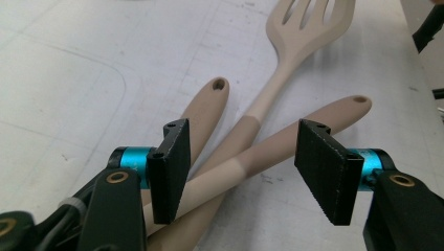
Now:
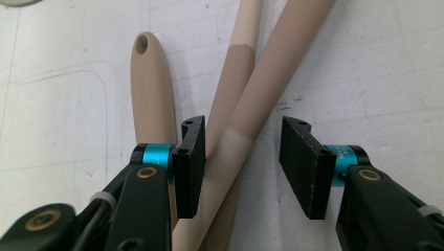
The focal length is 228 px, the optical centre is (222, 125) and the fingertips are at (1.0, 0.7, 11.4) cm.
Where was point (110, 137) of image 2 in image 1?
[108, 134]
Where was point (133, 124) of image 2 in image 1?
[137, 134]
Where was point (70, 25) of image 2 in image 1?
[118, 27]
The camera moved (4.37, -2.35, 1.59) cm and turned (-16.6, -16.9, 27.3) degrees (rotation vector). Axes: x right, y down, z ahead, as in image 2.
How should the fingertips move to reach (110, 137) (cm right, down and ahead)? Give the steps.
Same point in image 1: (108, 134)
Lens distortion: small
With the camera's turn undone = (108, 134) rotated by (16.6, 16.9, -27.3) degrees = (181, 104)
Shift in x = 181 - 110 = 71 px
Pixels from centre = 181 - 222 = -41 px
Depth = (focal length × move right - pixels from centre × move ahead) / shift = (228 × 4.37 - (-41) × 1.59) / 71 = (996.36 - (-65.19)) / 71 = 1061.55 / 71 = 15.0 cm
Right of the camera = (x - centre x) × depth / focal length = (110 - 222) × 15.0 / 228 = -7.4 cm
Down from the camera = (y - centre y) × depth / focal length = (137 - 125) × 15.0 / 228 = 0.8 cm
Offset = (right, down, depth) - fingertips = (-7.4, 0.8, 15.0) - (1.0, 0.7, 11.4) = (-8.4, 0.1, 3.6) cm
Between the fingers? no
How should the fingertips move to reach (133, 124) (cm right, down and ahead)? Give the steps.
Same point in image 1: (137, 134)
Lens distortion: small
With the camera's turn undone = (137, 134) rotated by (16.6, 16.9, -27.3) degrees = (203, 92)
Shift in x = 203 - 133 = 70 px
Pixels from centre = 203 - 222 = -19 px
Depth = (focal length × move right - pixels from centre × move ahead) / shift = (228 × 4.37 - (-19) × 1.59) / 70 = (996.36 - (-30.21)) / 70 = 1026.57 / 70 = 14.7 cm
Right of the camera = (x - centre x) × depth / focal length = (133 - 222) × 14.7 / 228 = -5.7 cm
Down from the camera = (y - centre y) × depth / focal length = (124 - 125) × 14.7 / 228 = -0.1 cm
Offset = (right, down, depth) - fingertips = (-5.7, -0.1, 14.7) - (1.0, 0.7, 11.4) = (-6.7, -0.8, 3.3) cm
Between the fingers? no
